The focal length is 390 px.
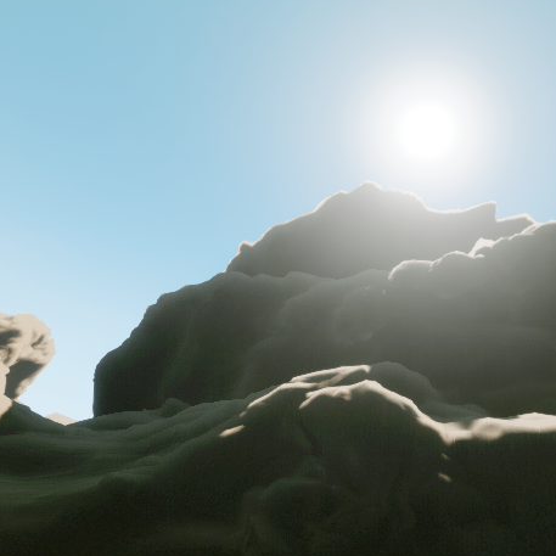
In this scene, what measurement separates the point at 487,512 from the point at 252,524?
4.32m

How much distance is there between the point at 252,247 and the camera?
6014 cm

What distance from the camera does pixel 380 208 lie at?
163ft

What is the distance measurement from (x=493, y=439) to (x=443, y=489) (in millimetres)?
1334

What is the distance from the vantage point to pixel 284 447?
10.5 m

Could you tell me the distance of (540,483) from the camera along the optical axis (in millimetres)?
6346

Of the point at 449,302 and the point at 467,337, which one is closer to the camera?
the point at 467,337

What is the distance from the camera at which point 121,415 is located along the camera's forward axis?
71.1 ft

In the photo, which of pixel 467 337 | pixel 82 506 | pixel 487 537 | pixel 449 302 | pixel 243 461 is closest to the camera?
pixel 487 537

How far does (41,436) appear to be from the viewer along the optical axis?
1472 cm

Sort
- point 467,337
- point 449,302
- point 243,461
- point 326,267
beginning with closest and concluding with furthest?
1. point 243,461
2. point 467,337
3. point 449,302
4. point 326,267

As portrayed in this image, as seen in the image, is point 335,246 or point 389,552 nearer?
point 389,552

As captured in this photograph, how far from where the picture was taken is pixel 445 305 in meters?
18.0

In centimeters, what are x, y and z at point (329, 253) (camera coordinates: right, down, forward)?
(653, -292, 4894)

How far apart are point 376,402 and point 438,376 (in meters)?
6.86

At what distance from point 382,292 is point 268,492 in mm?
12960

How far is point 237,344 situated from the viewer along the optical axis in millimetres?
28112

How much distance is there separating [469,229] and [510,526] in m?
49.3

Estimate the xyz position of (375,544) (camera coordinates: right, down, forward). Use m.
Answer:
(1.78, 4.86, 6.76)

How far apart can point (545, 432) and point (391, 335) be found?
982 cm

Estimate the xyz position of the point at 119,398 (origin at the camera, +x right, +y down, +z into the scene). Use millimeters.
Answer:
(-12500, 9655, 30933)

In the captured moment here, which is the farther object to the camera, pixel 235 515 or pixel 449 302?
pixel 449 302

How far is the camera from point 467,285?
18729mm
